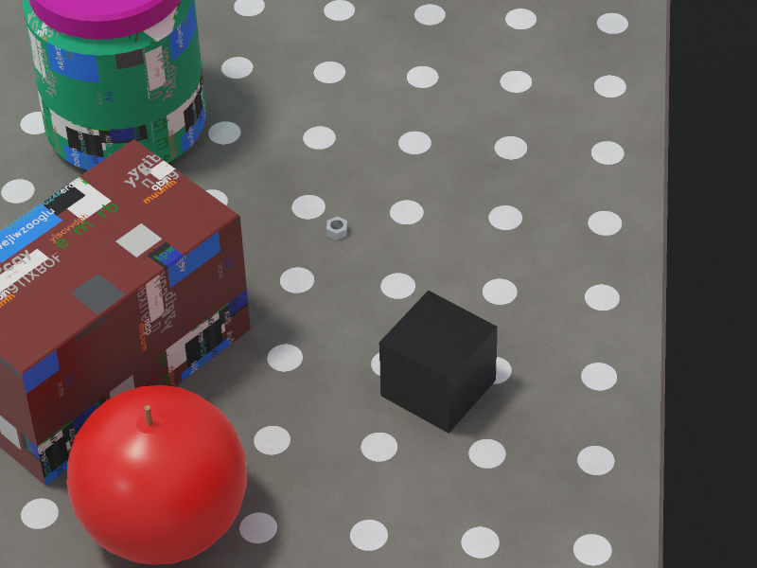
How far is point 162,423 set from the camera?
3.077 feet

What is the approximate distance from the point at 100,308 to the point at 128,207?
0.193ft

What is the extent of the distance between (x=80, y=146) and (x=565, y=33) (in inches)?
10.30

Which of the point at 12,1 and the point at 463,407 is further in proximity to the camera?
the point at 12,1

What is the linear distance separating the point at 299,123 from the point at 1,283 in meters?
0.226

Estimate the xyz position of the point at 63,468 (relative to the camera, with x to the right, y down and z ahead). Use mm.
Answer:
(-138, 81, 1007)

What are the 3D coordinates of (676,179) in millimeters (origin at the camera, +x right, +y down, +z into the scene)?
(306, -107, 2361)

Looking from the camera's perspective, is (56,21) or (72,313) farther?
(56,21)

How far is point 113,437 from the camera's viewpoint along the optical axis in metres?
0.936

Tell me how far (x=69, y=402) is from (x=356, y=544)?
0.137 m

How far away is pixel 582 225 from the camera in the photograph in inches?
43.38

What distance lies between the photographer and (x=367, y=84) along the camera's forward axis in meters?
1.170

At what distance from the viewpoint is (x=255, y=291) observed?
1.078 metres

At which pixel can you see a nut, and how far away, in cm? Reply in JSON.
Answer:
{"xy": [337, 223], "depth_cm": 110.2}

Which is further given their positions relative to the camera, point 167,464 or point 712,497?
point 712,497

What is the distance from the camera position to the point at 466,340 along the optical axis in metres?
1.006

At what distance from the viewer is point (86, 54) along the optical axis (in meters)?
1.064

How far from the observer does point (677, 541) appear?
2060 mm
